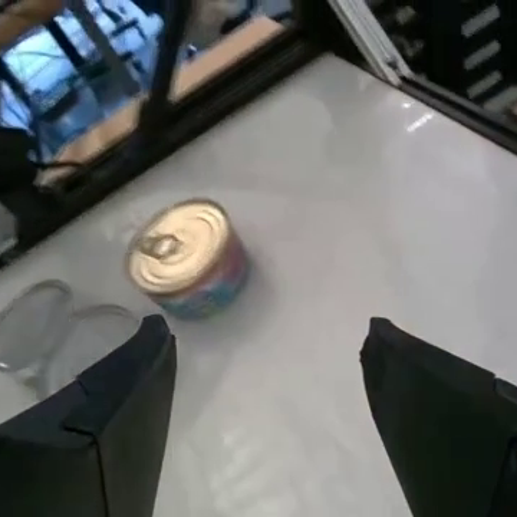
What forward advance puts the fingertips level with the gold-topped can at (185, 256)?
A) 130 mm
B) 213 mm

B

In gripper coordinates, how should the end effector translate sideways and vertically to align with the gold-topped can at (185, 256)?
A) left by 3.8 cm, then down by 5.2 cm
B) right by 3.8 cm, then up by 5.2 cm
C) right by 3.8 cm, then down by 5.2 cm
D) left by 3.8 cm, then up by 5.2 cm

A

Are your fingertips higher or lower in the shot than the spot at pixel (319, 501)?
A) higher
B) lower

A

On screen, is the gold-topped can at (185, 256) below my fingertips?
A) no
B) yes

A

